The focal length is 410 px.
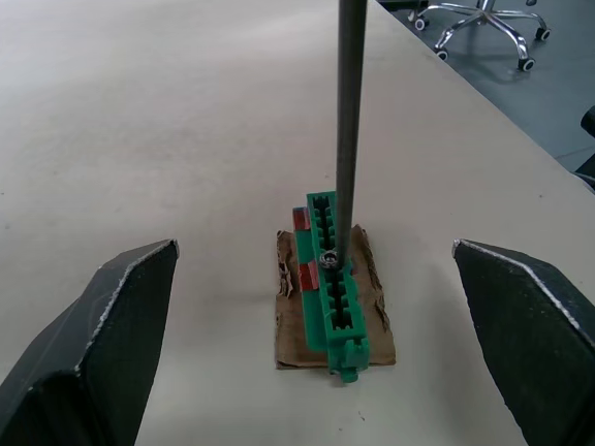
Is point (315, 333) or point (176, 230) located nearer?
point (315, 333)

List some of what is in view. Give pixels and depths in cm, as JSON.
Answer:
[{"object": "small green block", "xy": [333, 286], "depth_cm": 10.0}]

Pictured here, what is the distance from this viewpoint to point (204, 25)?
9.07 inches

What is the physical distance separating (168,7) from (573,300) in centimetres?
26.5

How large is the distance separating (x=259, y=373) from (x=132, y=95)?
5.61 inches

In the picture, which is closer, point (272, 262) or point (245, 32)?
point (272, 262)

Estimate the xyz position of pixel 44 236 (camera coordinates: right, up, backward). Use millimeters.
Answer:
(-80, -4, -126)

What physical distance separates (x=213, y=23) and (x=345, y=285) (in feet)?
0.646

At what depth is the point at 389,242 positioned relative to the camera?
0.121 metres

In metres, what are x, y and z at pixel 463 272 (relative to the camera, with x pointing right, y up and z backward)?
(0.041, -0.012, -0.101)

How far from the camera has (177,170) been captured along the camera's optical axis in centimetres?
14.6

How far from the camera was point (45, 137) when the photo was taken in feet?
0.529

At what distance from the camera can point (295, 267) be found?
115 mm

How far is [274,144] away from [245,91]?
0.041 metres

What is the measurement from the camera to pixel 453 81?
0.184 meters

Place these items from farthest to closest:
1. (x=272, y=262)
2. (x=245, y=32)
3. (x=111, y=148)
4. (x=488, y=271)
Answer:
(x=245, y=32) → (x=111, y=148) → (x=272, y=262) → (x=488, y=271)

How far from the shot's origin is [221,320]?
0.106 m

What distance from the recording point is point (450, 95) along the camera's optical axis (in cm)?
17.7
